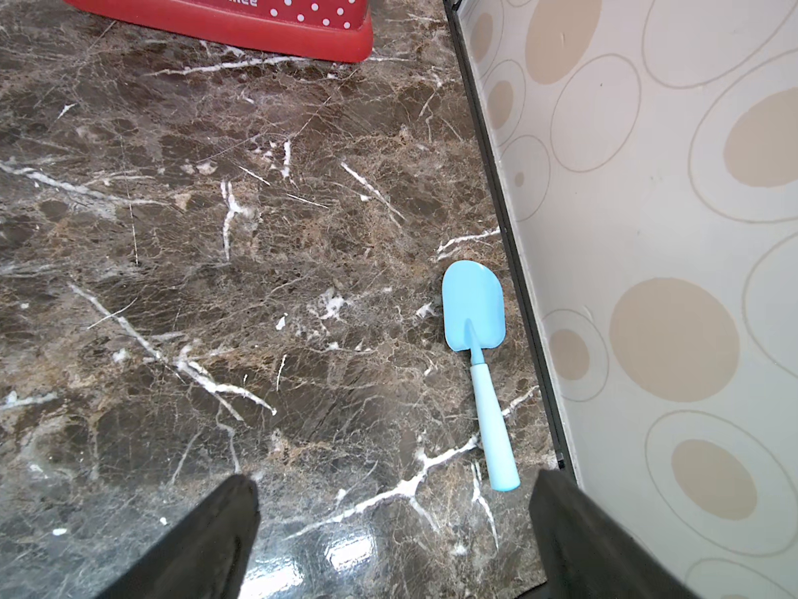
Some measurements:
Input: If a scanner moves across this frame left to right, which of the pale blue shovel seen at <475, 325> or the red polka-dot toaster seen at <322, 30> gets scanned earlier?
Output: the red polka-dot toaster
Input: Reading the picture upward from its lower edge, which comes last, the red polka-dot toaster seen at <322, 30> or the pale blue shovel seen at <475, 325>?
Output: the red polka-dot toaster
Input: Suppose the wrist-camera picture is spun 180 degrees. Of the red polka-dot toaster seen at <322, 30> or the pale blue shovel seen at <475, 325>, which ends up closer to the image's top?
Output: the pale blue shovel
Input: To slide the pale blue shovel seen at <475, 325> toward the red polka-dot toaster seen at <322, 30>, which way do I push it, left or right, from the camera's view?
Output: left
